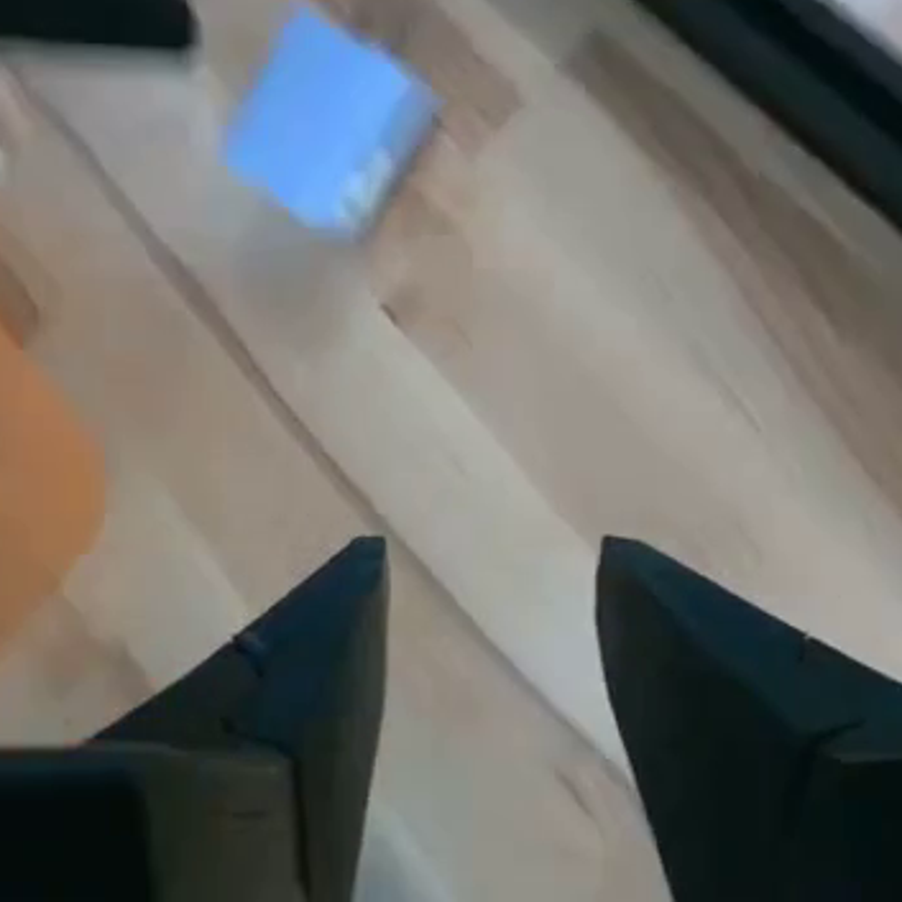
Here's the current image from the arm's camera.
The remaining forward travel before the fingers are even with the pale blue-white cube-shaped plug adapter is 12 cm.
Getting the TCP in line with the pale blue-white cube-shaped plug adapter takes 3 cm to the left and 6 cm up.
